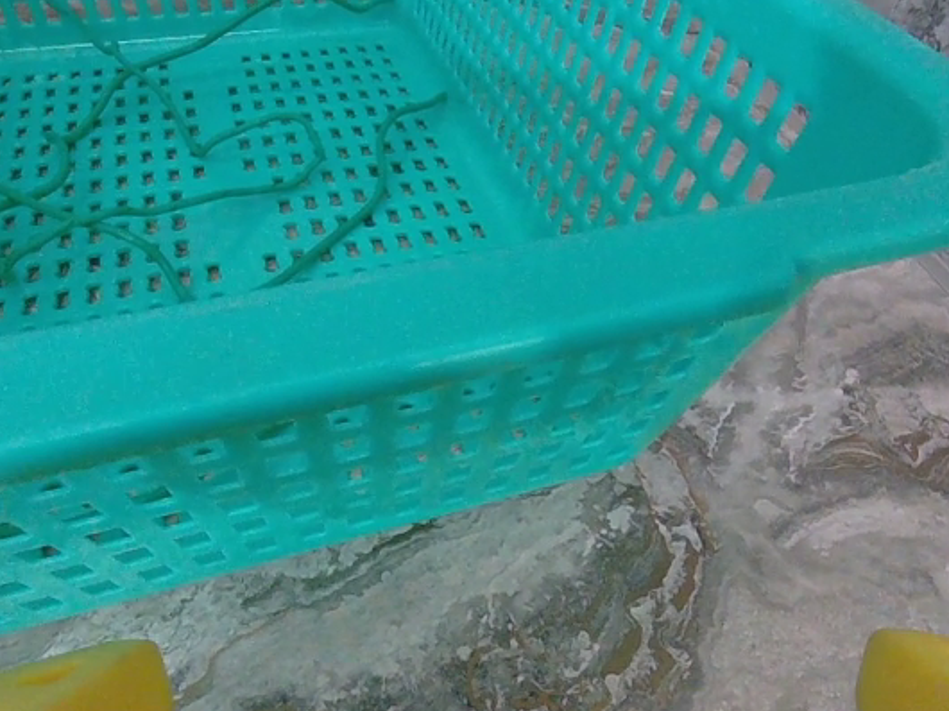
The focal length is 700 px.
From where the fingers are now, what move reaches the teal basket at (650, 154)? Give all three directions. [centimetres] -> 4 cm right / 5 cm up / 12 cm forward
